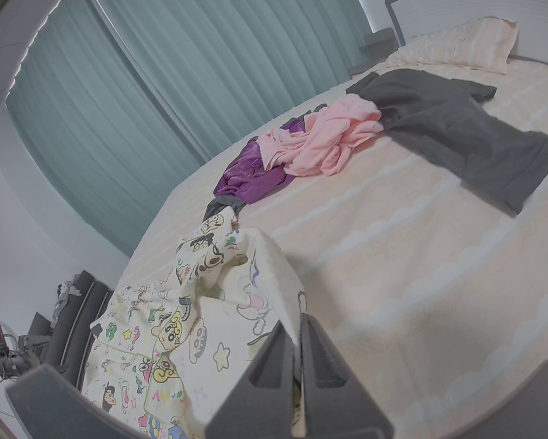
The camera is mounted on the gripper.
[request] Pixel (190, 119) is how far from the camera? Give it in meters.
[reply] 1.243m.
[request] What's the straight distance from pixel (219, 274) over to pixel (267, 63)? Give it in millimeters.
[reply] 1495mm.
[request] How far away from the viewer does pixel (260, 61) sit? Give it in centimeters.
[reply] 107.5cm.
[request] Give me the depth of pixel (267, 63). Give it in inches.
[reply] 42.9in.
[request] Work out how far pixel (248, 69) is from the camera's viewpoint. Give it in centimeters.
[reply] 110.3cm.
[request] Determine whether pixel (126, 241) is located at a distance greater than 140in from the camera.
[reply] No.
